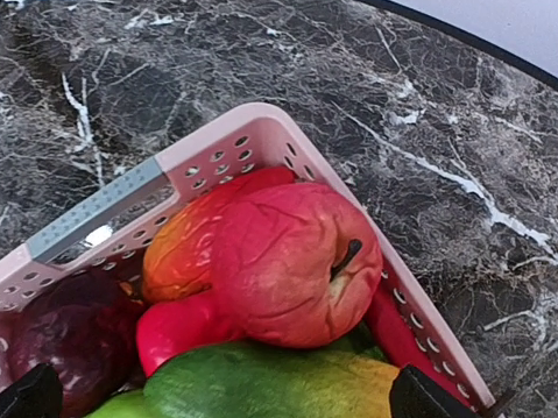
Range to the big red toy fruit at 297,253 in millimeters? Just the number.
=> 126
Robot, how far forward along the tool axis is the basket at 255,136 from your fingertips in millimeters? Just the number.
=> 130
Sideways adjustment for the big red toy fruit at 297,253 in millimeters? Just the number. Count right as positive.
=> 23
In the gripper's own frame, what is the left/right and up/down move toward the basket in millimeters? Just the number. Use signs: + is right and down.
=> (14, -25)
